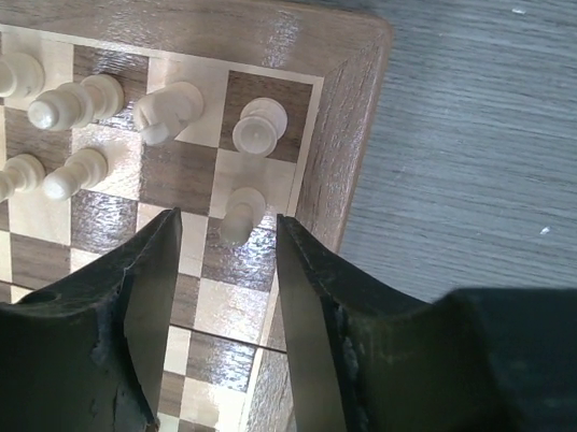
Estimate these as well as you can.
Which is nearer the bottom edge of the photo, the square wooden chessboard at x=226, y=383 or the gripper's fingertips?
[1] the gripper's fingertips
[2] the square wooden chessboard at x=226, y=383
2
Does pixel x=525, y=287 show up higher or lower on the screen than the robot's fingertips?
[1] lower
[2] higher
1
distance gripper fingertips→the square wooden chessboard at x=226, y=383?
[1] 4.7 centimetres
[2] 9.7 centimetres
2
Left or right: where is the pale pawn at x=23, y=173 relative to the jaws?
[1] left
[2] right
1
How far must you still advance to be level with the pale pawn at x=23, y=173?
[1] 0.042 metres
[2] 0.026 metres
2
